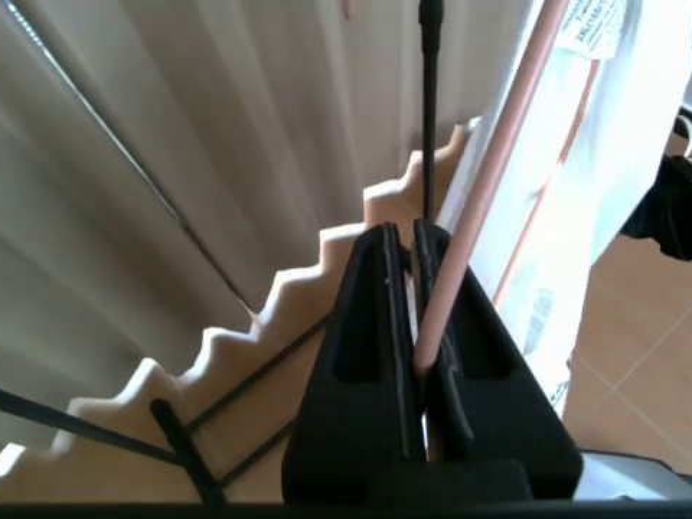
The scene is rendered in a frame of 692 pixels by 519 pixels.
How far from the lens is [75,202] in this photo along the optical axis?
2.556 feet

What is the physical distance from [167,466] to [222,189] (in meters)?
0.663

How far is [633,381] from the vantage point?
1.042 m

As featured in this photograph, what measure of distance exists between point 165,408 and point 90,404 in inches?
7.01

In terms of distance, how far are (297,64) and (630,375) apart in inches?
39.15

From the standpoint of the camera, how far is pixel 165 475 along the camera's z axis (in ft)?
3.601

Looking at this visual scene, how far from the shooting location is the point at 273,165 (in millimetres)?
990

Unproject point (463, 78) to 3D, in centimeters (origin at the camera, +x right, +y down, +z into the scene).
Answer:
(30.6, -46.9, 119.9)

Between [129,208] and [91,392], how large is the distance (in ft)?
1.775

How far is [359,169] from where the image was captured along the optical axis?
118.9cm

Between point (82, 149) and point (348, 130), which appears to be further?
point (348, 130)

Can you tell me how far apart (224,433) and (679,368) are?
3.540 ft

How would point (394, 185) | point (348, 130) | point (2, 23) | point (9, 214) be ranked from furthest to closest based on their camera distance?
point (394, 185)
point (348, 130)
point (9, 214)
point (2, 23)

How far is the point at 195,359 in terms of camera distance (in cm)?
124.8

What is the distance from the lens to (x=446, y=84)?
3.906 feet

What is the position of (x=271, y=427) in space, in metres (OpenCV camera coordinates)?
(-0.174, 0.399, 1.120)

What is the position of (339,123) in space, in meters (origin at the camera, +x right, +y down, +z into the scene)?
(-0.012, -0.297, 1.022)

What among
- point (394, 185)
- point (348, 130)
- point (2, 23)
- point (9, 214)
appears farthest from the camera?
point (394, 185)

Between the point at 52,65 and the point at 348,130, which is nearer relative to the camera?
the point at 52,65

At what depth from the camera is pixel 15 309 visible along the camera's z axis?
82.6 centimetres

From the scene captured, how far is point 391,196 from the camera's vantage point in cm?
139.6

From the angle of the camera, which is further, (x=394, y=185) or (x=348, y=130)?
(x=394, y=185)

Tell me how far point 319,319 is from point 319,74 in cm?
62.6
